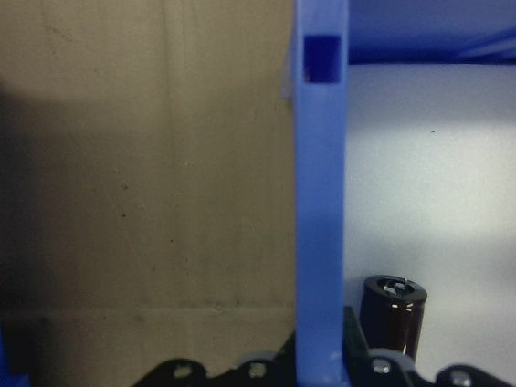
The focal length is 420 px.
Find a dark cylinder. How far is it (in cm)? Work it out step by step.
Pixel: (393, 302)
Endpoints: (361, 309), (422, 321)
Size in the image = √((422 - 361)² + (321 - 309)²) = 62 px
True size ≈ 2.7 cm
Depth = focal length × true size / size in the image = 420 × 2.7 / 62 = 18.3 cm
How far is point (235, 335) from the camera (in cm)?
26.0
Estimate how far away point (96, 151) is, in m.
0.24
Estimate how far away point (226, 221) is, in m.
0.25
